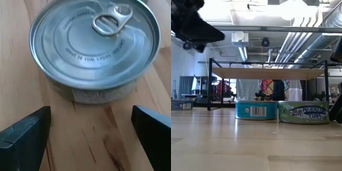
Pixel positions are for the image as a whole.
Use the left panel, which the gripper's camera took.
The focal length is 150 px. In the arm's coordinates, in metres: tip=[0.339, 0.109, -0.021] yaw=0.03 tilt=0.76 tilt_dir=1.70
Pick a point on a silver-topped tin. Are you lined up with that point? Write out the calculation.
Silver-topped tin: at (95, 49)
Where the gripper would land if lowered vertically: (94, 112)
Offset right in the image ≈ 0.002 m
Offset up in the image ≈ 0.025 m
Image right, in the arm's axes = (cos(yaw), sin(yaw)) = (cos(0.03), sin(0.03)) = (1.000, 0.030)
Image up, in the arm's axes = (-sin(yaw), cos(yaw)) = (-0.030, 1.000)
Move = offset right * image right + offset up * image up = 0.002 * (1.000, 0.030) + 0.025 * (-0.030, 1.000) = (0.001, 0.025) m
Target = tip + move = (0.339, 0.109) + (0.001, 0.025) = (0.340, 0.134) m
Distance to move = sqrt(0.001^2 + 0.025^2) = 0.025 m
Lined up (within 0.02 m)? 0.025 >= 0.02, so no
